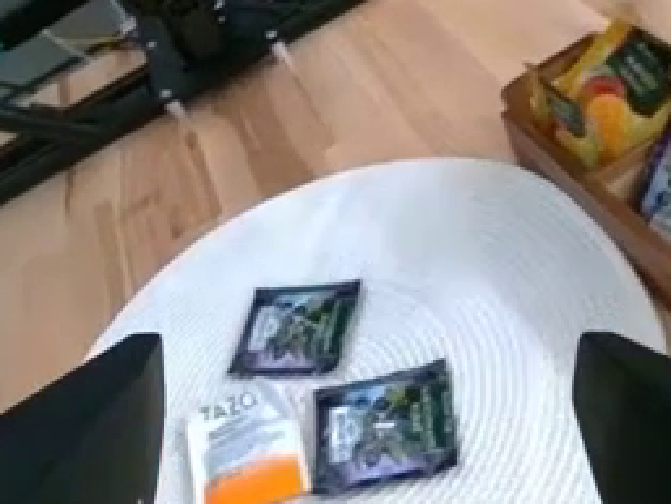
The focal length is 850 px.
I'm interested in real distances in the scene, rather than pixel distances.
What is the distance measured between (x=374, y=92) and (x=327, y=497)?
339 mm

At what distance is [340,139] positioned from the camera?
631 mm

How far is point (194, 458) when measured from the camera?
473 millimetres

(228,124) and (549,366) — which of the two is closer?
(549,366)

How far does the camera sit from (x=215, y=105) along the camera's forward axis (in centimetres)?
74.1

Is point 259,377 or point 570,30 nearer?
point 259,377

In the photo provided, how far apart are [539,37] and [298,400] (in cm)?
32.7

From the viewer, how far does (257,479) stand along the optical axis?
1.465ft

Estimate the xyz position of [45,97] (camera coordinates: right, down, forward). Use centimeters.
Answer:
(-31.3, -16.6, 88.7)

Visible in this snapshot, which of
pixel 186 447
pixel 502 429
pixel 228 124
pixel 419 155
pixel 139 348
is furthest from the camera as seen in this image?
pixel 228 124

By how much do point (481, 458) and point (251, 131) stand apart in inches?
14.46

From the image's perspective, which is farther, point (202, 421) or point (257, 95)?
point (257, 95)

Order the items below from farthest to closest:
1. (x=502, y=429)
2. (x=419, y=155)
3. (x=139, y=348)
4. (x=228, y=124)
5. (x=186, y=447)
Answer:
(x=228, y=124) > (x=419, y=155) > (x=186, y=447) > (x=502, y=429) > (x=139, y=348)

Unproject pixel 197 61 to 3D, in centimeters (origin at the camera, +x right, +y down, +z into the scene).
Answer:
(-12.7, -17.4, 75.4)

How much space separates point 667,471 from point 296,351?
0.421 meters

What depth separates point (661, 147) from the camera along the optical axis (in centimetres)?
43.5

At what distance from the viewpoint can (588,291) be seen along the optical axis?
0.446 meters

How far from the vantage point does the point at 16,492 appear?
0.064m

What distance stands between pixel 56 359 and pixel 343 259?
0.719 ft

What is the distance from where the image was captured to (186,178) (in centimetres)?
67.9

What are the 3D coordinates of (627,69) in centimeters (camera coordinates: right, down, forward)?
(15.8, -9.9, 45.7)

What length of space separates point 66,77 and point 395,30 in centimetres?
39.3

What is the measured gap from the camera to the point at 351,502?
0.420 meters
